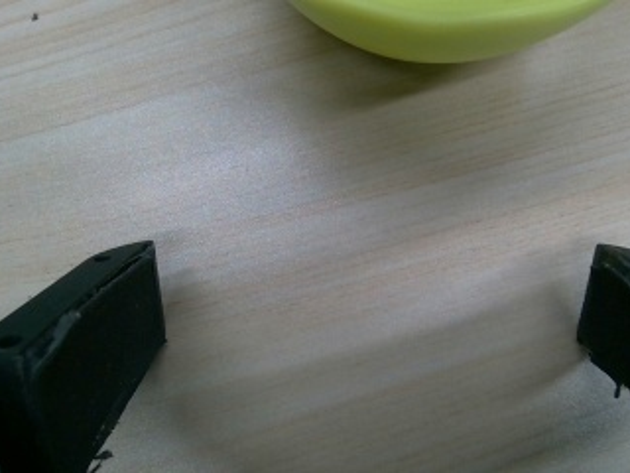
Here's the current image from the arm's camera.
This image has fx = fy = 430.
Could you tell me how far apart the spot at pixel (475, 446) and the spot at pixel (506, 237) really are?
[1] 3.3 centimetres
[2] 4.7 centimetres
2
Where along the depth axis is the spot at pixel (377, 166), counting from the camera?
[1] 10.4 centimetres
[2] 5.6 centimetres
1
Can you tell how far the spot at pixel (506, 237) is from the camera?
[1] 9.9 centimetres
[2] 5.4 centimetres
1
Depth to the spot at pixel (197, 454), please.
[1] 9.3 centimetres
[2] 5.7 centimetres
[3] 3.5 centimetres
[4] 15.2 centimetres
1
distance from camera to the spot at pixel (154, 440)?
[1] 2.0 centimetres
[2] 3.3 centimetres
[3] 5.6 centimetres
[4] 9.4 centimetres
4
